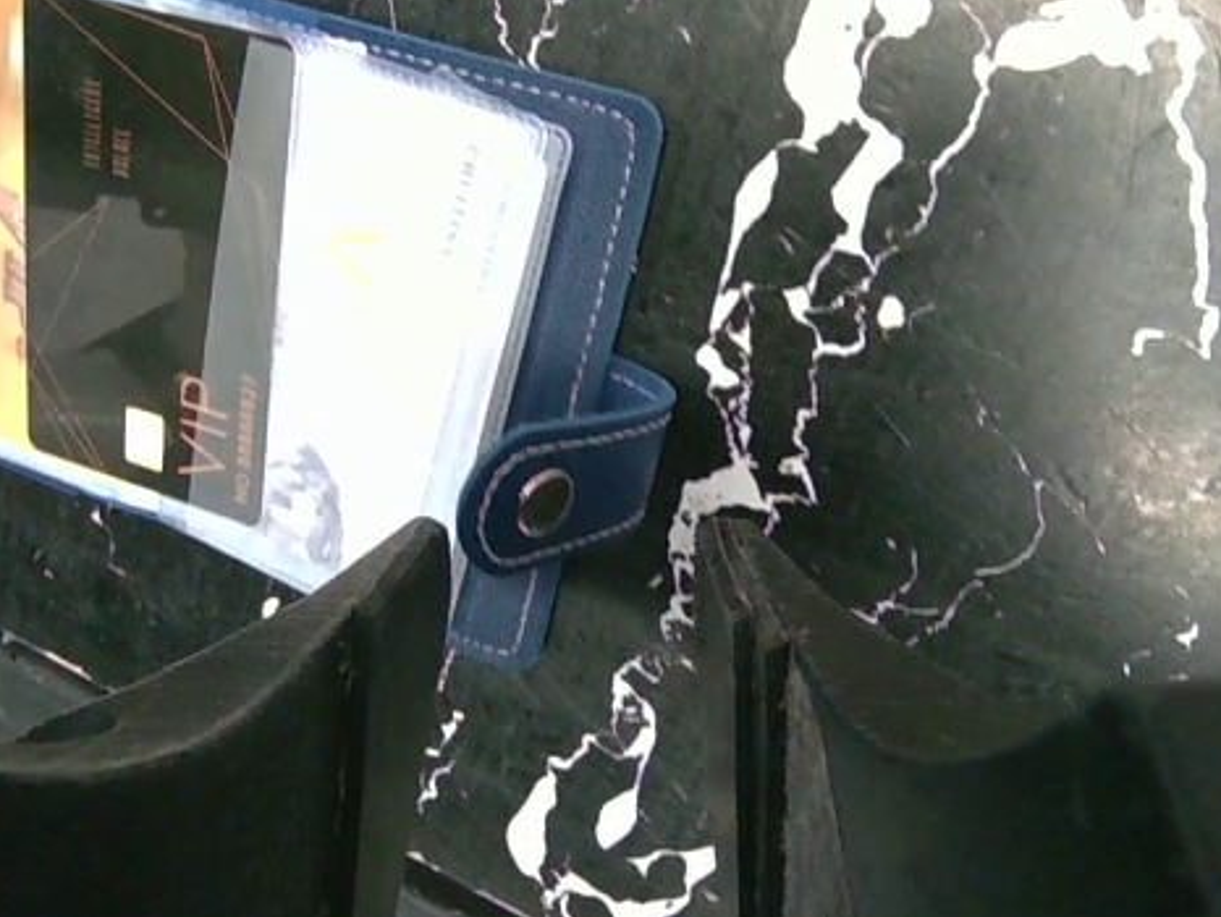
(1) How much distance separates the camera from the card holder @ x=562, y=483?
A: 65.0 cm
B: 30.6 cm
C: 14.4 cm
D: 6.8 cm
Solution: C
(2) How long is the black VIP card @ x=155, y=111 please?
A: 18.2 cm
B: 38.9 cm
C: 4.0 cm
D: 8.5 cm
Solution: D
(3) how far away is the card holder @ x=562, y=483 from the black VIP card @ x=155, y=111
A: 48.6 cm
B: 28.5 cm
C: 16.8 cm
D: 9.8 cm
Solution: D
